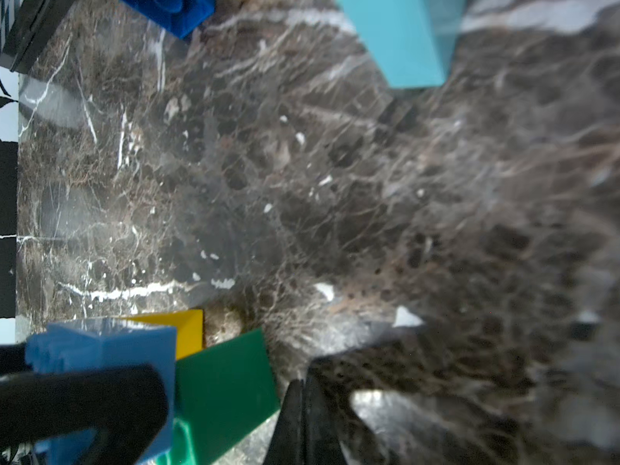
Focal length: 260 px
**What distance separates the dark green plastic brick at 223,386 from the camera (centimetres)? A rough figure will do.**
9 cm

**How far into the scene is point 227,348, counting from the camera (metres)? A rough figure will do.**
0.10 m

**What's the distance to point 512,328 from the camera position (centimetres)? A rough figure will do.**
7 cm

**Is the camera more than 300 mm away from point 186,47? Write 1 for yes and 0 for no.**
0

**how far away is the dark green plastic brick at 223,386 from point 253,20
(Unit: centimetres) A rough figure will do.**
14 cm

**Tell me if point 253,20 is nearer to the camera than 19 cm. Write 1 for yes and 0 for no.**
1

